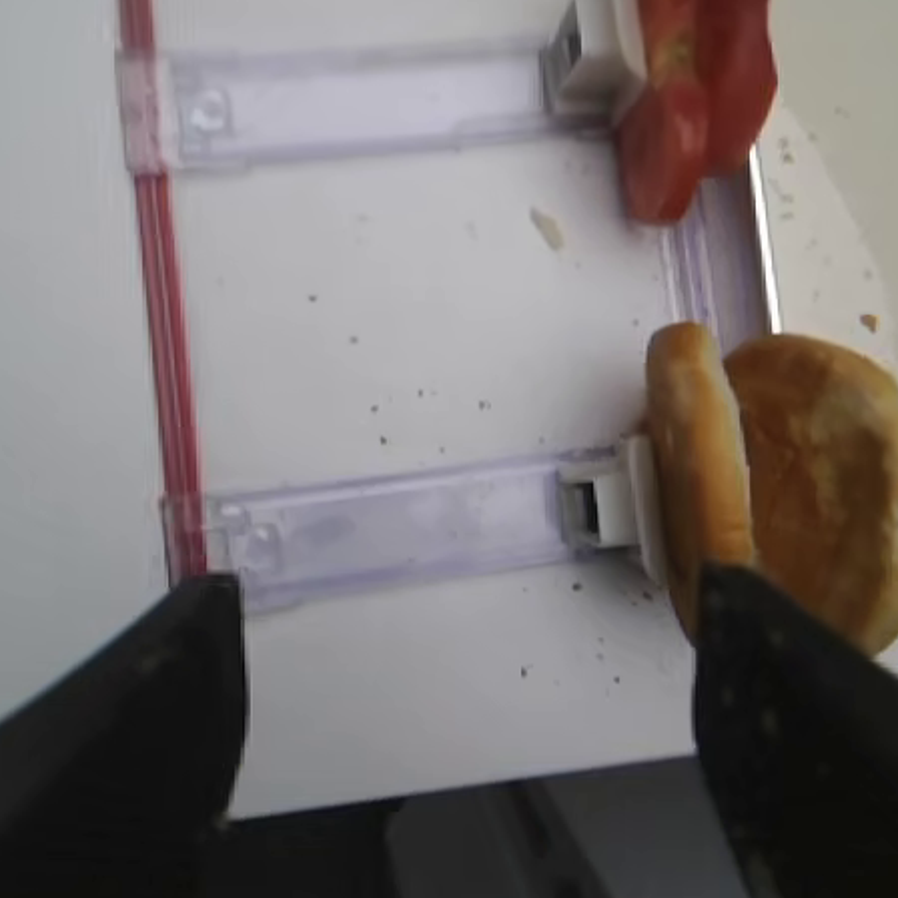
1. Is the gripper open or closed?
The gripper is open.
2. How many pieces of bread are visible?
There are two pieces of bread.
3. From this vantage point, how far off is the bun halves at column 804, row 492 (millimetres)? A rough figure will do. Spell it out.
two hundred fifty-three millimetres
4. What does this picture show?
A wrist-camera view of a crumb-strewn white surface with clear plastic strips, red strands down the left, two pieces of bread and some red slices on the right, and dark gripper fingers at the bottom.
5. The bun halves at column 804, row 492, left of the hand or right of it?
right
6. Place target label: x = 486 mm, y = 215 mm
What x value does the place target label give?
486 mm
